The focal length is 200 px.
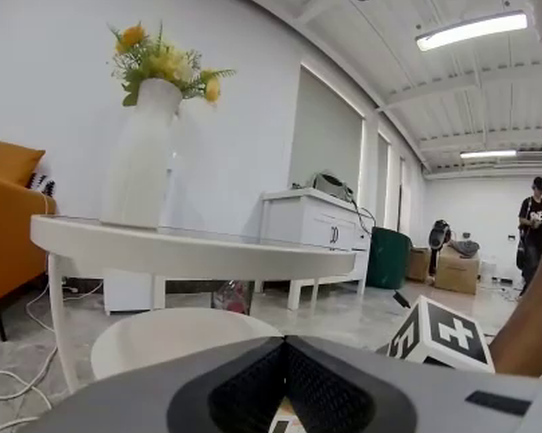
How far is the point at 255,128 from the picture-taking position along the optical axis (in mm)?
1663

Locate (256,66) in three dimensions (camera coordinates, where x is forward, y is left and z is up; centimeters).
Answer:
(166.9, 14.3, 140.5)

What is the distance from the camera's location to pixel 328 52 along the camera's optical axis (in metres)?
2.049

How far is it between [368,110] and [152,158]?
346.1cm

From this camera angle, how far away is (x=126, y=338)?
13.94 inches

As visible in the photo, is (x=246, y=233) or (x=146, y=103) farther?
(x=246, y=233)

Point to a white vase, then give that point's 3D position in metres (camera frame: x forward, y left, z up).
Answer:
(146, 157), at (0.277, 0.187, 0.091)

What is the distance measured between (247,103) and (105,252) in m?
1.790

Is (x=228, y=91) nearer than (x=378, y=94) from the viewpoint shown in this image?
Yes

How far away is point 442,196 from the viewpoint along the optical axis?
4.037 meters

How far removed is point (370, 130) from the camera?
2911 mm

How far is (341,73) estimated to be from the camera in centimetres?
246.8

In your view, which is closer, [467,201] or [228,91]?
[228,91]

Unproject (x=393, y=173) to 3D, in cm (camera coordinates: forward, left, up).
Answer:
(352.5, -237.0, 86.8)

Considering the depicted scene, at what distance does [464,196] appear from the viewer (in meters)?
3.617

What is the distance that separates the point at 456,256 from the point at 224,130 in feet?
10.343

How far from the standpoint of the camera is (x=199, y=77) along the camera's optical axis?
1.081 feet

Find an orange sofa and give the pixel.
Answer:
[7, 241]

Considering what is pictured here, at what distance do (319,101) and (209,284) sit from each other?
2390mm
